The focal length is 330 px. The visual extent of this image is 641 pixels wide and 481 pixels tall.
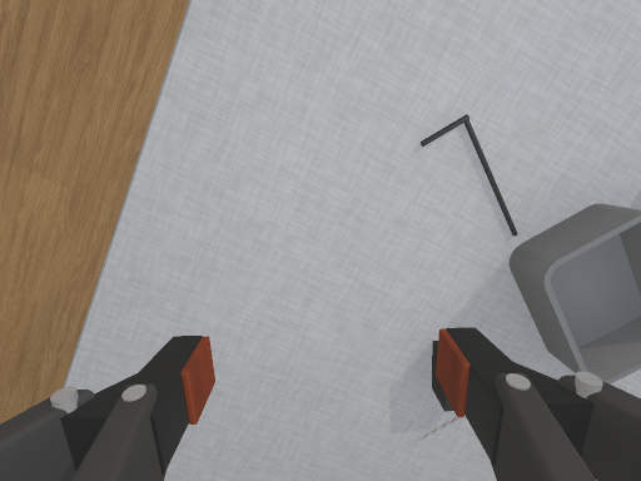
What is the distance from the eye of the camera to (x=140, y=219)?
193 mm

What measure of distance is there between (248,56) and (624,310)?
0.288 m

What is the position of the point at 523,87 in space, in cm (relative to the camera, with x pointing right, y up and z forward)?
(11.5, 8.7, 18.5)

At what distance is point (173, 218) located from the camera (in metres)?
0.194

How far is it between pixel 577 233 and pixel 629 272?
0.216 feet

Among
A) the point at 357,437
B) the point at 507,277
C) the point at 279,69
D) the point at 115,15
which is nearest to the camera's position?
the point at 279,69

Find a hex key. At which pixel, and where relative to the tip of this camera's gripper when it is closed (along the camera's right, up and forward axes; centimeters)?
[482,159], offset (9.4, 8.2, 9.3)

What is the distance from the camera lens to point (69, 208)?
0.810m

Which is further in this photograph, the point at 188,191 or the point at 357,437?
the point at 357,437

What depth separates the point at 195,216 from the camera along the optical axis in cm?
19.4

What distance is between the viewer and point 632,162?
0.654 ft

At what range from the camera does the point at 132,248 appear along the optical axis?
0.198 metres

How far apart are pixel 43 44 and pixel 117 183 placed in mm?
321

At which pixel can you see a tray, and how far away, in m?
(586, 289), 0.217 m

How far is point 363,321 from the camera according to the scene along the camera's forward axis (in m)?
0.218

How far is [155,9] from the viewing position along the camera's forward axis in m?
0.711

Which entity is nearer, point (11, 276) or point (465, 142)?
point (465, 142)

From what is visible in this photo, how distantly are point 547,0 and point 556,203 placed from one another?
11.2 centimetres

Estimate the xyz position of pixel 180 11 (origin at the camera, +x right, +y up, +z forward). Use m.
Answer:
(-0.305, 0.499, 0.715)
